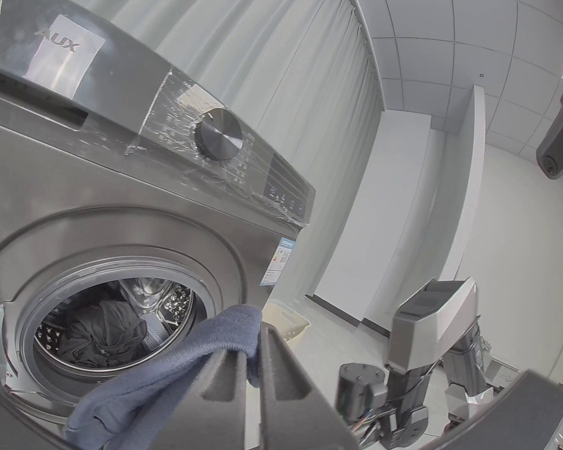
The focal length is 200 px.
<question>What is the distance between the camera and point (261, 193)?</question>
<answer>Looks like 298 millimeters.</answer>
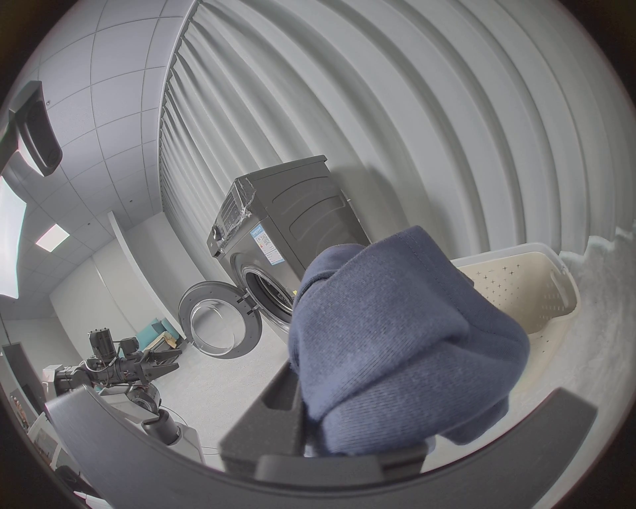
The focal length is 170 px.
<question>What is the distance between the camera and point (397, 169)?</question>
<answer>Looks like 623 millimeters.</answer>
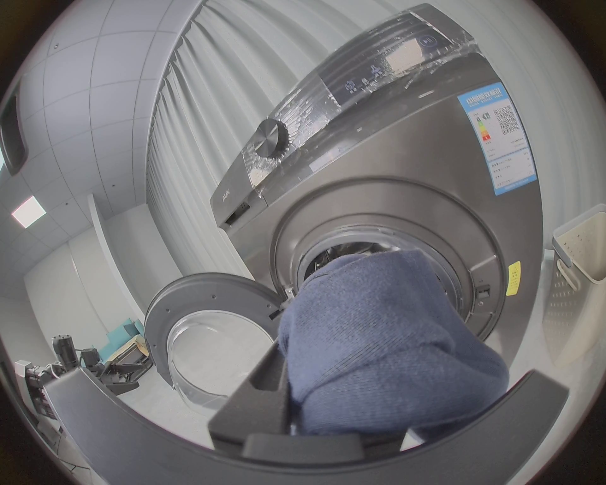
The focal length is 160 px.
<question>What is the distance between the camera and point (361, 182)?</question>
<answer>Looks like 194 millimeters.</answer>
